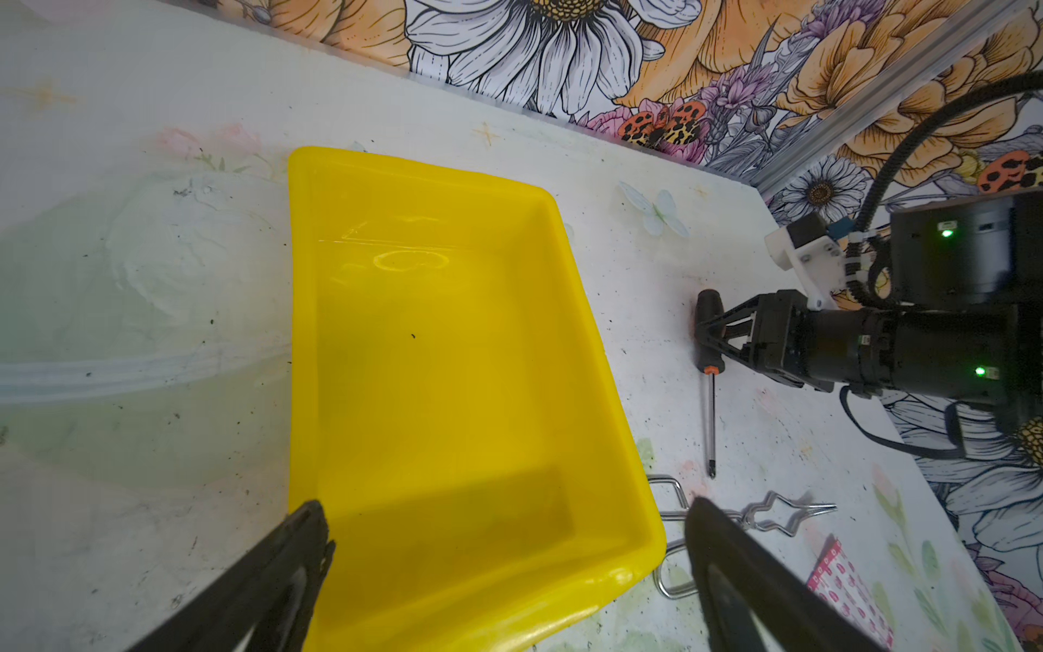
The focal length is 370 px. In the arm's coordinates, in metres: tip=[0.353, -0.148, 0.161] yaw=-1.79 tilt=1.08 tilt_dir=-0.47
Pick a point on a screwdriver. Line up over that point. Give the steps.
Screwdriver: pixel (713, 424)
Spot straight below the gripper: (397, 545)
Error right in the picture ≈ 0.294 m
Error up in the picture ≈ 0.096 m
Picture right, in the arm's axes = (cos(yaw), sin(yaw)) = (cos(-1.79), sin(-1.79)) = (-0.217, -0.976)
Picture up, in the arm's axes = (-sin(yaw), cos(yaw)) = (0.976, -0.217)
Move = error right × picture right + error up × picture up = 0.294 × (-0.217, -0.976) + 0.096 × (0.976, -0.217) = (0.030, -0.308) m
New position = tip + move = (0.353, -0.148) + (0.030, -0.308) = (0.383, -0.456) m
Length of the move = √(0.030² + (-0.308)²) = 0.309 m
Already lined up (within 0.02 m)? 0.309 ≥ 0.02, so no
